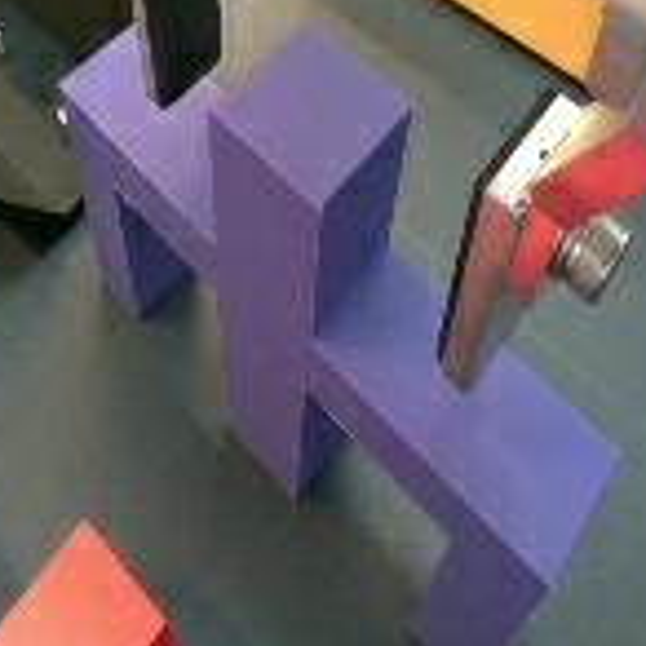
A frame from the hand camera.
Estimate, in the real 3D scene, the distance from the surface at [391, 400] to the surface at [210, 6].

7.3 cm

Based on this photo, what's the distance between the surface at [351, 608] and the surface at [174, 413]?

7.2 cm

From the camera's point of view, which is nearer: the surface at [227, 502] or the surface at [391, 400]?

the surface at [391, 400]

Estimate the true distance between the surface at [86, 19] and the surface at [347, 338].

17.3 cm

Depth of the surface at [174, 413] from the viewer?

22.1 cm

